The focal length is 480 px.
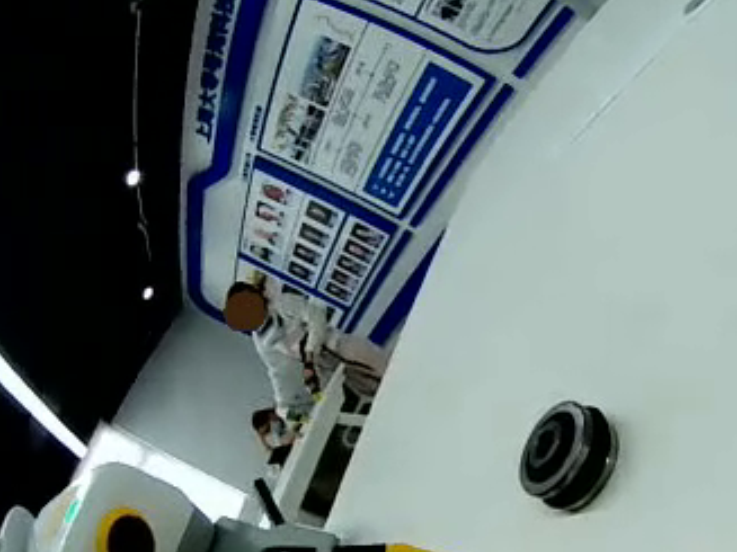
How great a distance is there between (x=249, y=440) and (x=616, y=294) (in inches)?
166.34

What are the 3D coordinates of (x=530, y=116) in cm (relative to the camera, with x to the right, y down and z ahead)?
(27.8, -30.4, 80.4)

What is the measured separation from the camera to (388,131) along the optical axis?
8.365 feet

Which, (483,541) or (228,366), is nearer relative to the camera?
(483,541)

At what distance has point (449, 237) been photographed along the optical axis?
0.920 metres

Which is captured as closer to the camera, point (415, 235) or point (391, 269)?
point (415, 235)

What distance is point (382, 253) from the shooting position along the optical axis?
10.621ft

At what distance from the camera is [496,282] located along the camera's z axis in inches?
17.49

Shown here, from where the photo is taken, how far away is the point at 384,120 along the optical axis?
2508mm

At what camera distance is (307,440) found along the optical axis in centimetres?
198.2

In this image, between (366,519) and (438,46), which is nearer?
(366,519)

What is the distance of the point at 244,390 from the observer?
424.8cm

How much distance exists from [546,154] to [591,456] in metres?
0.462

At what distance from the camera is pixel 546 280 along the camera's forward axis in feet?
1.073

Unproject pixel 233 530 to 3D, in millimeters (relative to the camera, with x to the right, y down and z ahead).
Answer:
(-63, 107, 182)

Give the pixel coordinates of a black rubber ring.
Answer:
(569, 453)

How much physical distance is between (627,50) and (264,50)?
2.365 m

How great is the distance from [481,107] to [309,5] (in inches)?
39.70
